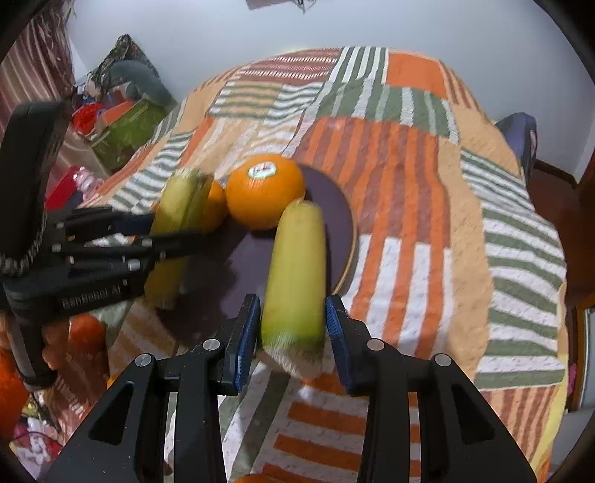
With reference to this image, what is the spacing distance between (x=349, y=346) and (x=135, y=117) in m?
1.614

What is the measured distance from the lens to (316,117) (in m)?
0.275

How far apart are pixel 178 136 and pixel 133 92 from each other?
3.950 ft

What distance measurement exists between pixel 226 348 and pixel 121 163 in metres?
1.631

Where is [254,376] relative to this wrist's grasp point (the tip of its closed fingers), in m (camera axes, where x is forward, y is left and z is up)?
(0.001, 0.024, -0.048)

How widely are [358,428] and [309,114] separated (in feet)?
1.130

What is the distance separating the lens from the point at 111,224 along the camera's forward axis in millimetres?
141

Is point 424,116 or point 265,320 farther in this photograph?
point 424,116

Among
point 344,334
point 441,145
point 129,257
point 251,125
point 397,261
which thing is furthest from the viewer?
point 251,125

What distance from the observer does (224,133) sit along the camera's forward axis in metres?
0.325

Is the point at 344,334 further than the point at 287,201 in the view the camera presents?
No

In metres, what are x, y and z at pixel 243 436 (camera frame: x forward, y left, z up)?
(0.105, 0.030, -0.119)

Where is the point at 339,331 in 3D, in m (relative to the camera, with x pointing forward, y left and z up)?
(0.086, -0.019, -0.034)

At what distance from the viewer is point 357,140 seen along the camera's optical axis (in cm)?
24.4

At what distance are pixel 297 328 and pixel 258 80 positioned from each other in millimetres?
436

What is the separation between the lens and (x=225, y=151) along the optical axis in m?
0.303

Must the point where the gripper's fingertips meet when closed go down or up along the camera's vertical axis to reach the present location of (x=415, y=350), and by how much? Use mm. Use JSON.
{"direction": "down", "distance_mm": 27}

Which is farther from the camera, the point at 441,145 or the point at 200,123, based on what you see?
the point at 200,123

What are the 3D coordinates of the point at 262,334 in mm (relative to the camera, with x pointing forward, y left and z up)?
(101, 13, -41)

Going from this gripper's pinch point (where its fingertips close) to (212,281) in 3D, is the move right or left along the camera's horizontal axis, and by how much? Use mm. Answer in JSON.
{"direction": "left", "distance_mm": 67}

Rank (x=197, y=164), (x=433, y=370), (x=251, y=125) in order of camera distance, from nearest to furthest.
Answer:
(x=433, y=370)
(x=197, y=164)
(x=251, y=125)

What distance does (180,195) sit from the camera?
0.480ft

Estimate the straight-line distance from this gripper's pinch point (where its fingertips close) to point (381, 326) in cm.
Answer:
5.7

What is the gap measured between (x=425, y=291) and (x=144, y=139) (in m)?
1.594

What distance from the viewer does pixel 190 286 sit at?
18.5 centimetres

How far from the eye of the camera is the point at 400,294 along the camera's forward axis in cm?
13.6

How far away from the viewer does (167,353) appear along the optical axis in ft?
0.514
